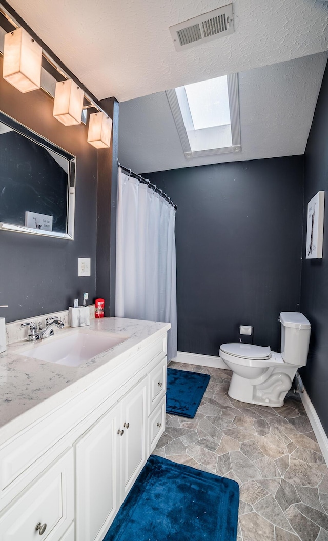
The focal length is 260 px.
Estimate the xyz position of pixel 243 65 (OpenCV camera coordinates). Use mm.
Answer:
(456, -1178, 1474)

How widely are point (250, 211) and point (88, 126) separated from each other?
1.78m

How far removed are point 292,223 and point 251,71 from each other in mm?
1364

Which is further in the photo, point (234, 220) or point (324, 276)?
point (234, 220)

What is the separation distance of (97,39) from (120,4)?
218 mm

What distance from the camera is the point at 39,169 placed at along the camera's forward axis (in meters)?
1.30

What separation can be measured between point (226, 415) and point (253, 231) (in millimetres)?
1760

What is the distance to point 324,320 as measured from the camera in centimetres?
166

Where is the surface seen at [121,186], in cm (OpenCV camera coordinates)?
(-31, -61, 186)

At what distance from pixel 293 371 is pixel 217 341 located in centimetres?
88

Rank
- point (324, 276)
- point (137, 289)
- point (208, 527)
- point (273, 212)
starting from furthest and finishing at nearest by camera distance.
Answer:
point (273, 212) → point (137, 289) → point (324, 276) → point (208, 527)

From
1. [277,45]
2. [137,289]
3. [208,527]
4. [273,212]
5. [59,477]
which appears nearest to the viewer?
[59,477]

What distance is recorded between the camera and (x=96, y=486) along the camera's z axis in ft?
3.00

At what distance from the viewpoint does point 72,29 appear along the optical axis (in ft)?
3.99

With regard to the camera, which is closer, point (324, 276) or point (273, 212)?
point (324, 276)

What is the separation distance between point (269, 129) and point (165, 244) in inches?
55.4

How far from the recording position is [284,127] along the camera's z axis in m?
2.26

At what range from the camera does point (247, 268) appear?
2.73 metres

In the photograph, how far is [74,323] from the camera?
1.46 metres

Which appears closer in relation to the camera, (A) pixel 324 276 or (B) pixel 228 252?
(A) pixel 324 276

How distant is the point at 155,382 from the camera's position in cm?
146

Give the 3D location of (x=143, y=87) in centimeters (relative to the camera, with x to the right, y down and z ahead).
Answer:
(-13, -118, 164)

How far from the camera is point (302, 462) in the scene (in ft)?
4.93
